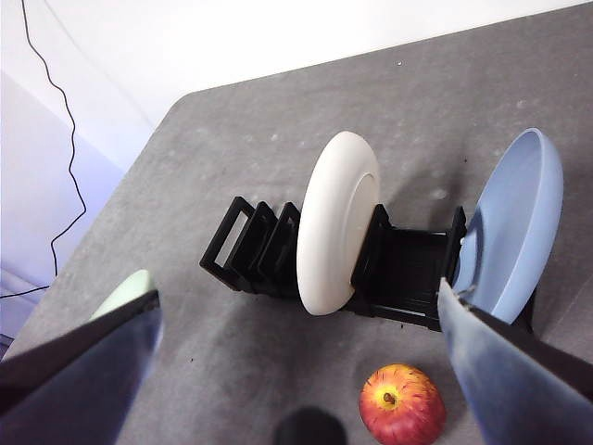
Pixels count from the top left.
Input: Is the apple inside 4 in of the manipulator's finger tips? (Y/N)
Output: N.
